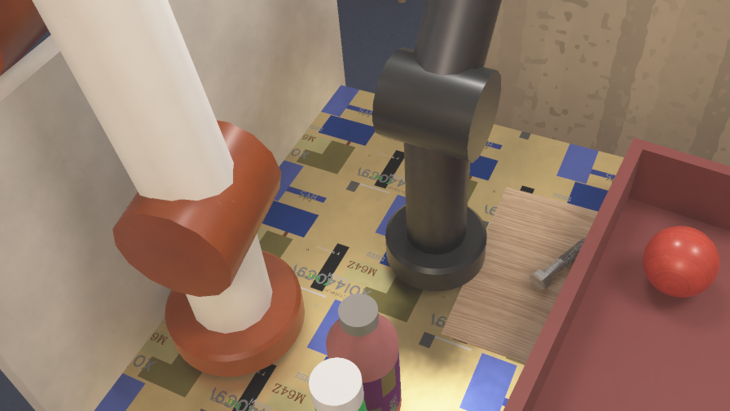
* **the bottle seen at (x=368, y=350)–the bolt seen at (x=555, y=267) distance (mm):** 250
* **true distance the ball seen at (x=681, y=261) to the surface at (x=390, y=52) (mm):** 1694
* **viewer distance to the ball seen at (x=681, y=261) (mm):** 664
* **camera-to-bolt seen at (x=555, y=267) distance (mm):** 723
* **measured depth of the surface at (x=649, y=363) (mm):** 663
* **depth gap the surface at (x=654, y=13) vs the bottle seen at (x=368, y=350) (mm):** 520
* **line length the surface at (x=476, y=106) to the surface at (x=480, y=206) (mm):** 254
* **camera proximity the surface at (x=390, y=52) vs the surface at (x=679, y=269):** surface at (x=679, y=269)
